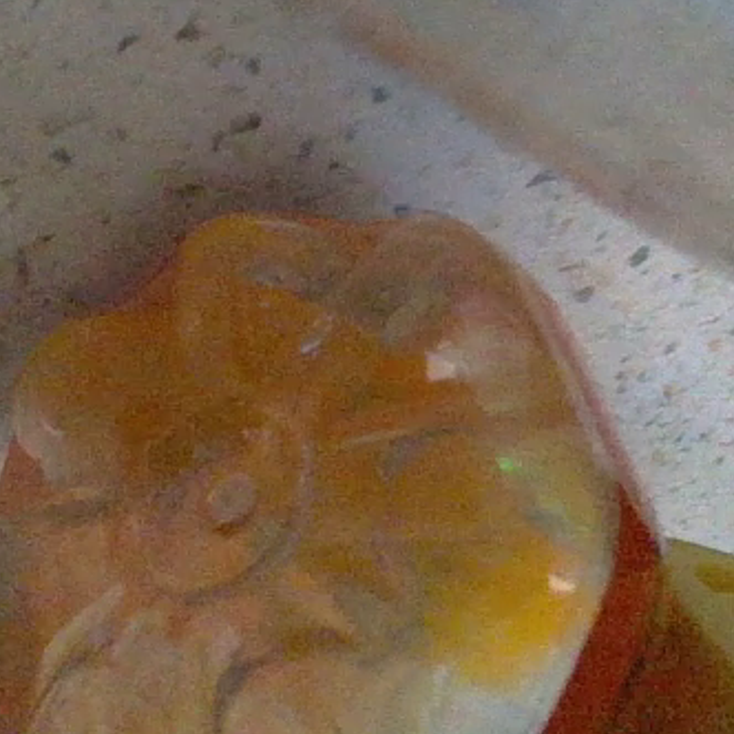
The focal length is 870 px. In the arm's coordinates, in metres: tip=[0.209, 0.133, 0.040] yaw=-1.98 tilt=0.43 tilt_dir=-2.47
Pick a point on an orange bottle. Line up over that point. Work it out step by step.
Orange bottle: at (301, 542)
Going straight down, the gripper lands at: (232, 403)
Offset right in the picture ≈ -0.006 m (measured parallel to the ground, though from here the point appears right of the landing spot)
Offset up in the picture ≈ 0.024 m (measured parallel to the ground, though from here the point appears below the landing spot)
Picture right, in the arm's axes = (cos(yaw), sin(yaw)) = (cos(-1.98), sin(-1.98)) = (-0.398, -0.917)
Picture up, in the arm's axes = (-sin(yaw), cos(yaw)) = (0.917, -0.398)
Move = offset right × picture right + offset up × picture up = -0.006 × (-0.398, -0.917) + 0.024 × (0.917, -0.398) = (0.024, -0.004) m
New position = tip + move = (0.209, 0.133) + (0.024, -0.004) = (0.233, 0.129) m
Length of the move = √(0.024² + (-0.004)²) = 0.024 m
Lined up before moving (within 0.02 m)? 0.024 ≥ 0.02, so no
